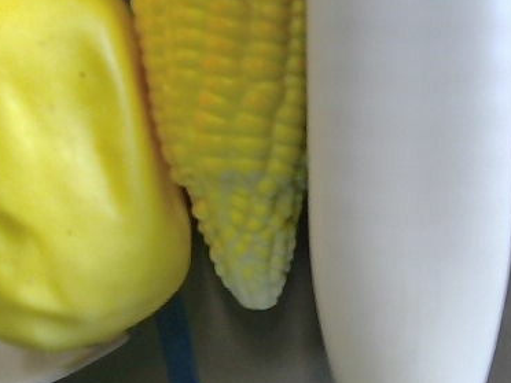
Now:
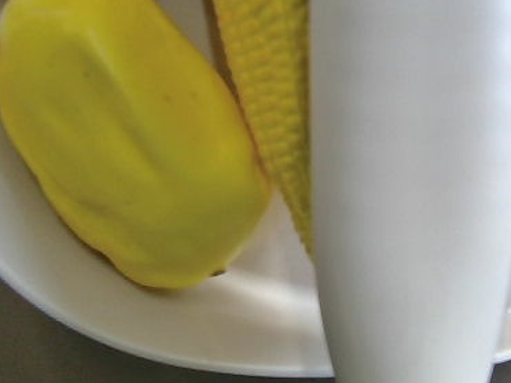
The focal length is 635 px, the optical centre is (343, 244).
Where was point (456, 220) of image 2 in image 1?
moved
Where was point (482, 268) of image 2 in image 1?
moved
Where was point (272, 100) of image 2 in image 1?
moved
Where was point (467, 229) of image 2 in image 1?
moved
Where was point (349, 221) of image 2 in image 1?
moved
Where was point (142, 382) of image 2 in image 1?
out of view
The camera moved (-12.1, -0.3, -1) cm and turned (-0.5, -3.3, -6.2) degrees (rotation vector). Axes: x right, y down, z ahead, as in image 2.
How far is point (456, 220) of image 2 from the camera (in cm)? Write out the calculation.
In image 1: it moved, so can't triangulate
Depth ≈ 10.0 cm
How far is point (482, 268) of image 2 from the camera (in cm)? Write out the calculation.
In image 1: it moved, so can't triangulate
Depth ≈ 10.2 cm
